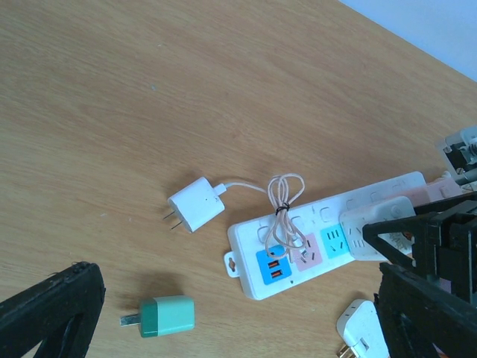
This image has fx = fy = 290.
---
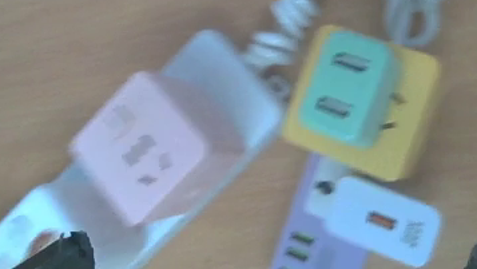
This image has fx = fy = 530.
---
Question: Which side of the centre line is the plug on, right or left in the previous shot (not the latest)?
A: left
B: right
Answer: B

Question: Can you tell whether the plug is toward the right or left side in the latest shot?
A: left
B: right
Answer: A

